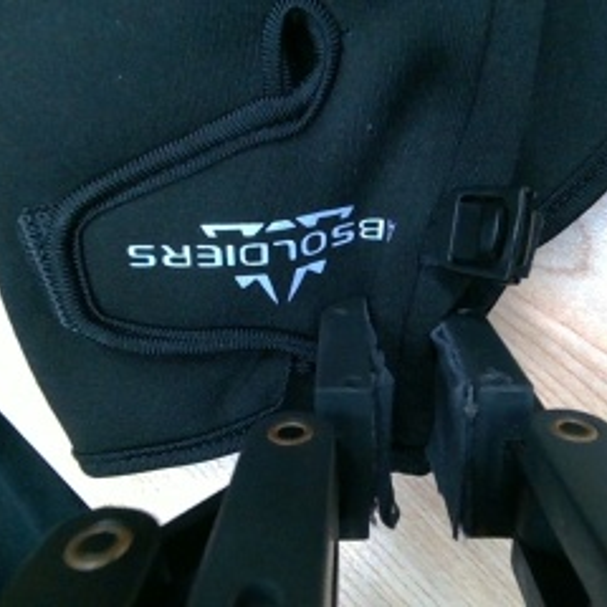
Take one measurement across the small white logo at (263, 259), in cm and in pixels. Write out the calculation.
True size ~ 1.1 cm
Opposite edges: (259, 224), (268, 297)
Apparent size = sqrt((268 - 259)**2 + (297 - 224)**2) = 74 px
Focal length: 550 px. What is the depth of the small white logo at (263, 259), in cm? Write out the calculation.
Depth = focal length * true size / apparent size = 550 * 1.1 / 74 = 8.2 cm
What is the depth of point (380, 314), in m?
0.084
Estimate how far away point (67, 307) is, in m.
0.079
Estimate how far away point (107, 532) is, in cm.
5.7
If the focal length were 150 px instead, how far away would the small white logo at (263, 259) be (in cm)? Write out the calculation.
Depth = focal length * true size / apparent size = 150 * 1.1 / 74 = 2.2 cm
